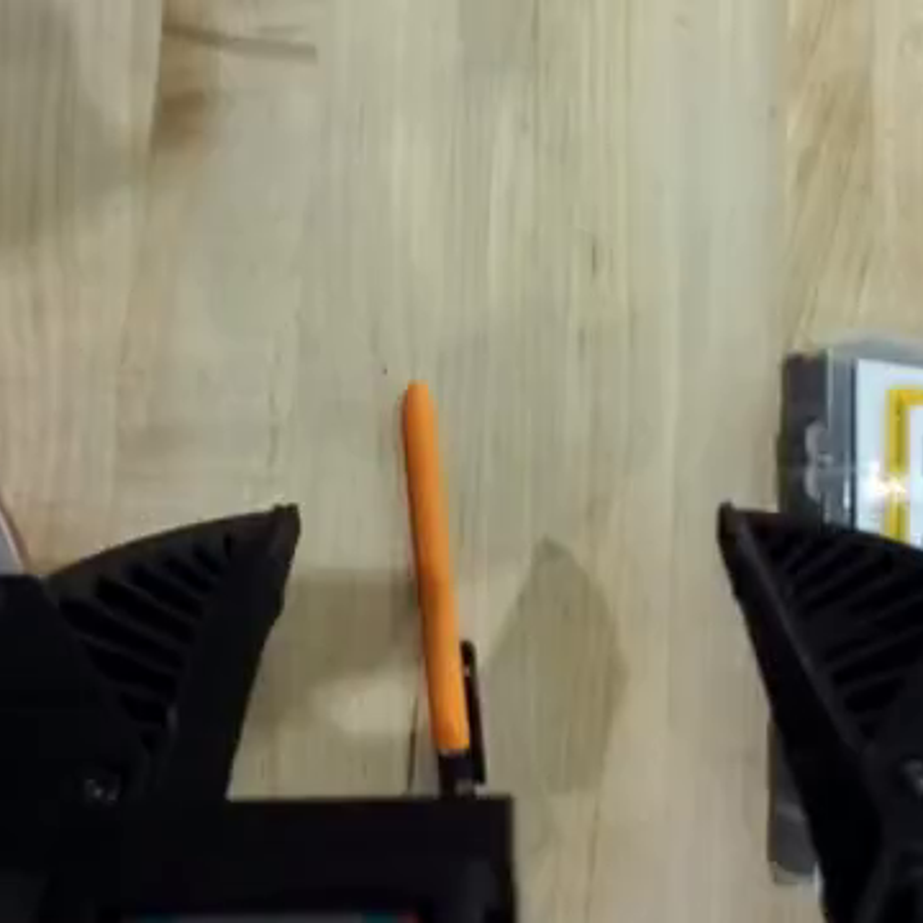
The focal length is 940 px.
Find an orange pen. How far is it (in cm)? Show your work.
Location: (424, 473)
Edge pixels: (412, 386), (455, 760)
Span in pixels = √((455 − 412)² + (760 − 386)²) = 376 px
Physical span ≈ 11.6 cm
Depth = focal length × physical span ÷ span in pixels = 940 × 11.6 ÷ 376 = 29.0 cm
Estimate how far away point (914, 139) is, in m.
0.394
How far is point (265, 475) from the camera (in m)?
0.276
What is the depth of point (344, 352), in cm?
28.8
